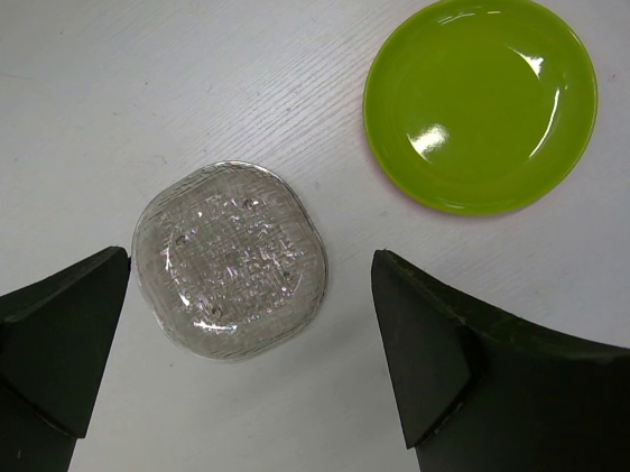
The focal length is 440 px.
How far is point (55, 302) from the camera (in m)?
0.101
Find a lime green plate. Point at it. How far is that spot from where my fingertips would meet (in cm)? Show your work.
Where the fingertips would meet: pixel (246, 259), depth ≈ 14.9 cm
Lime green plate: pixel (481, 95), depth ≈ 31.0 cm
Forward = object depth - fingertip depth = 31.0 - 14.9 = 16.1 cm
Right of the fingertips ≈ 16.0 cm
Down from the fingertips ≈ -9.7 cm
Distance = sqrt(forward^2 + right^2 + down^2) = sqrt(16.1^2 + 16.0^2 + (-9.7)^2) = 24.7 cm
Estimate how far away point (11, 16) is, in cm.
37.9
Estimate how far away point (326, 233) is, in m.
0.338
